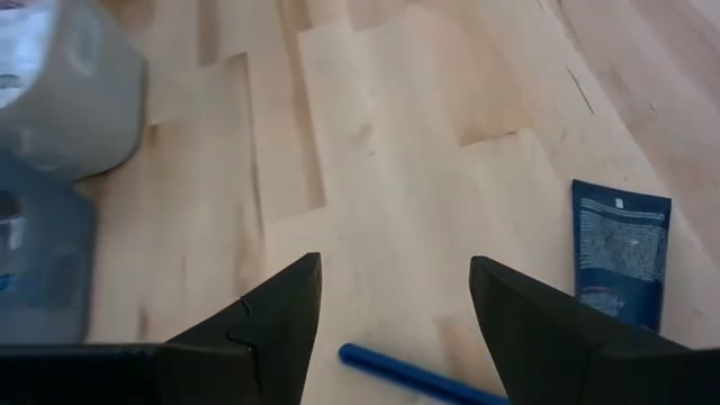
- Taking point (492, 192) as the reference, how far behind it is point (78, 160) in depth?
- 5.2 cm
- From the viewpoint of this shot, is point (317, 174) under 10 cm away? Write 1 for yes and 0 for no.
- 0
- please estimate depth for point (277, 334)
- 6.8 cm
- Please report the distance between the lens and point (357, 186).
- 21.9 cm
- is point (9, 291) further away than 32 cm from cam
Write 1 for yes and 0 for no.
- 0
- How far apart are point (9, 291) and point (78, 160) in real space, point to point?
- 9.9 cm
- What's the distance from my viewpoint to point (617, 89)?
- 20.5 cm
- In the actual world, point (492, 192) is how far from point (357, 186)?
- 7.7 cm
